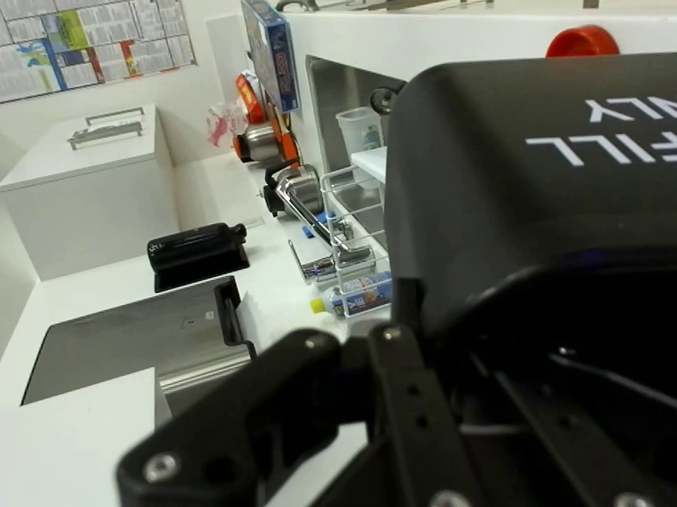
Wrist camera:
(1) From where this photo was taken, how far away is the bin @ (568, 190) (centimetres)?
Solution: 13.2 cm
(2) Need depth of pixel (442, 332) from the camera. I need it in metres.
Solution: 0.123 m
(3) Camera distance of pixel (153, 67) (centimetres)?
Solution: 205.0 cm
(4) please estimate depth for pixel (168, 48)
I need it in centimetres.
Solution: 204.2 cm
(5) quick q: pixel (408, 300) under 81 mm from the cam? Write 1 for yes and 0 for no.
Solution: 0
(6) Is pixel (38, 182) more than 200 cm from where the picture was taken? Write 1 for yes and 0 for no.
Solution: 0
